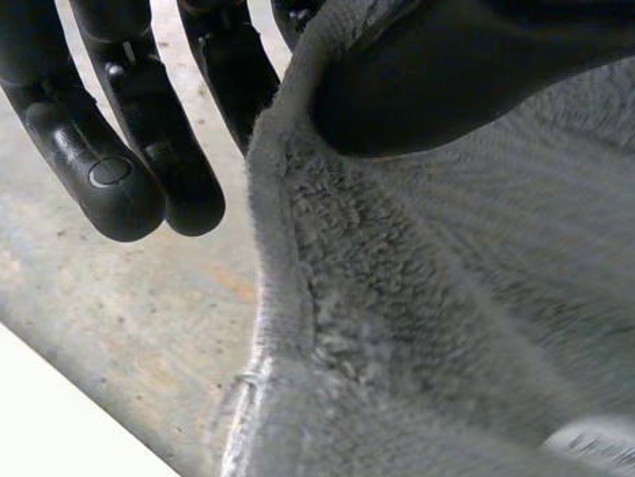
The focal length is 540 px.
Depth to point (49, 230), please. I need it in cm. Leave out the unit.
66.8
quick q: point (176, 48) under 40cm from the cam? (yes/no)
no
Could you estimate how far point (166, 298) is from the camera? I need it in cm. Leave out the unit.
62.3
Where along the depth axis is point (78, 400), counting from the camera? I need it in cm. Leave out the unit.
61.8
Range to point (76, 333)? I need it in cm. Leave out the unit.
64.6
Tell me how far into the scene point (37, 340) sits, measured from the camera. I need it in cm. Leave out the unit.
65.4
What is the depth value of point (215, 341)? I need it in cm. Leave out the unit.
60.4
